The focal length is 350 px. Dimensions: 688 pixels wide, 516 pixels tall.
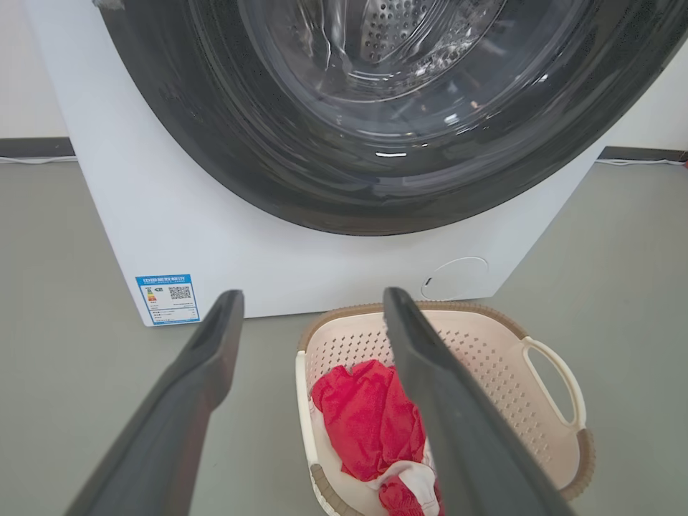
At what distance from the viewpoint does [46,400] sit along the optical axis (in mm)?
423

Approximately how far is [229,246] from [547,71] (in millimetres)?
416

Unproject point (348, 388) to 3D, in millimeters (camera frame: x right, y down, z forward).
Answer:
(6, 189, 508)

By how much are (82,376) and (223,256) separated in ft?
0.868

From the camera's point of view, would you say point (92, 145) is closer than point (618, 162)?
Yes

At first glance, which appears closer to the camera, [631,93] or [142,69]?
[142,69]

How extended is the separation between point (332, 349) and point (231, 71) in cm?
34.7

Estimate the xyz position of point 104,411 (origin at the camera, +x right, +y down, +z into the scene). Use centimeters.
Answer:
(-31.3, 20.1, 42.8)

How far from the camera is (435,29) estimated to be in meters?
0.387

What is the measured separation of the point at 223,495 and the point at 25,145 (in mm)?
872

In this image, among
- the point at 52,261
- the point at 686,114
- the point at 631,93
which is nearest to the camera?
the point at 631,93

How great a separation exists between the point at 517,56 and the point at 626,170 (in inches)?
49.23

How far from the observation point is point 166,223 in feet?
1.282

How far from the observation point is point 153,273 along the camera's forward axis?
43.4 centimetres

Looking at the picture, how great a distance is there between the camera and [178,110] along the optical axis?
300 millimetres

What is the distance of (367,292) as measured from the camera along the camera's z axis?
0.584 metres

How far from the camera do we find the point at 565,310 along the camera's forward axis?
0.758 metres

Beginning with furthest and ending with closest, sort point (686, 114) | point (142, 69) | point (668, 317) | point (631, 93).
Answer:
point (686, 114) > point (668, 317) > point (631, 93) > point (142, 69)

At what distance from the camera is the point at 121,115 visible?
0.990 feet

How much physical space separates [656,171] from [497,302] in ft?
3.842

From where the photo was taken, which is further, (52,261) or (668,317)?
(668,317)

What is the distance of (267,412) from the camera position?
18.60 inches

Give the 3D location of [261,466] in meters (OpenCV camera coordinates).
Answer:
(-0.103, 0.261, 0.423)
